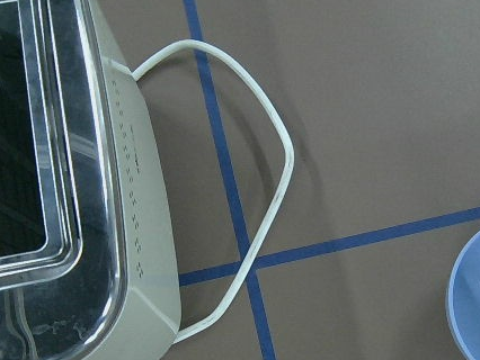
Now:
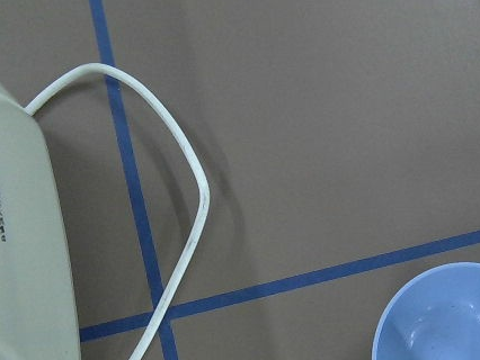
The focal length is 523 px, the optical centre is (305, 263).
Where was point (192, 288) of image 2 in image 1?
[275, 241]
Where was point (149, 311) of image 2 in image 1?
[237, 260]
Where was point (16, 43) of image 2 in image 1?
[117, 24]
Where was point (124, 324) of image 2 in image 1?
[214, 272]
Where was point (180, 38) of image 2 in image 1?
[263, 20]
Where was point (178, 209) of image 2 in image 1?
[262, 171]
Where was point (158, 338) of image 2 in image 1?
[245, 284]
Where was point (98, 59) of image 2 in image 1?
[190, 38]
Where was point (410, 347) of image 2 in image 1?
[476, 297]
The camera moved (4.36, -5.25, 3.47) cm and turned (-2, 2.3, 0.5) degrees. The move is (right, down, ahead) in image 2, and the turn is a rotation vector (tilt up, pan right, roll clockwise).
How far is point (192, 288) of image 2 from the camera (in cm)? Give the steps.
In image 1: (275, 241)
Lens distortion: small
Without the rotation = (275, 241) rotated by (2, -2.3, -0.5) degrees = (254, 223)
Shift in y = 223 − 288 = -65 px
Pixels from centre = 223 − 263 = -40 px
Depth = (focal length × move down − pixels from centre × move ahead) ÷ shift = (523 × (-5.25) − (-40) × 3.47) ÷ (-65) = (-2745.75 − (-138.8)) ÷ (-65) = -2606.95 ÷ (-65) = 40.1 cm
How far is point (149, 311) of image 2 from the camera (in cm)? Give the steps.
In image 1: (237, 260)
Lens distortion: small
Without the rotation = (237, 260) rotated by (2, -2.3, -0.5) degrees = (215, 242)
Shift in y = 242 − 311 = -69 px
Pixels from centre = 242 − 263 = -21 px
Depth = (focal length × move down − pixels from centre × move ahead) ÷ shift = (523 × (-5.25) − (-21) × 3.47) ÷ (-69) = (-2745.75 − (-72.87)) ÷ (-69) = -2672.88 ÷ (-69) = 38.7 cm
